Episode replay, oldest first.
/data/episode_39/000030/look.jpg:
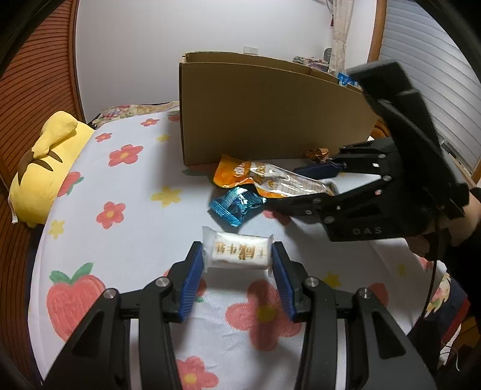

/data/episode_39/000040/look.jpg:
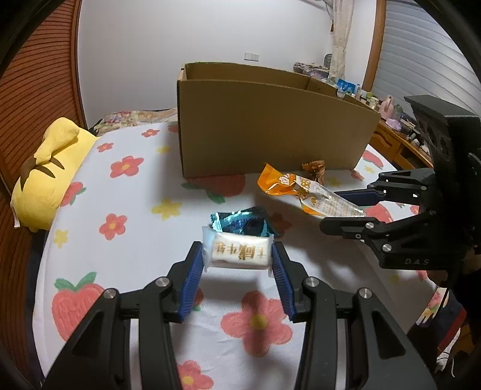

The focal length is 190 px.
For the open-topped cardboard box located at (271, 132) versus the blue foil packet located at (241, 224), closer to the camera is the blue foil packet.
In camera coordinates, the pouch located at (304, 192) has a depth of 15.9 cm.
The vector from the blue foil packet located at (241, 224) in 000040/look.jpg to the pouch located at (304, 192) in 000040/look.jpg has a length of 6.4 cm.
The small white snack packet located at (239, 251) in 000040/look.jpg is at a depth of 11.4 cm.
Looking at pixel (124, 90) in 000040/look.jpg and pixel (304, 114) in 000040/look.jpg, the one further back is pixel (124, 90) in 000040/look.jpg.
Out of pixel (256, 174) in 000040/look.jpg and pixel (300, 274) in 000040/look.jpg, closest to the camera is pixel (300, 274) in 000040/look.jpg.
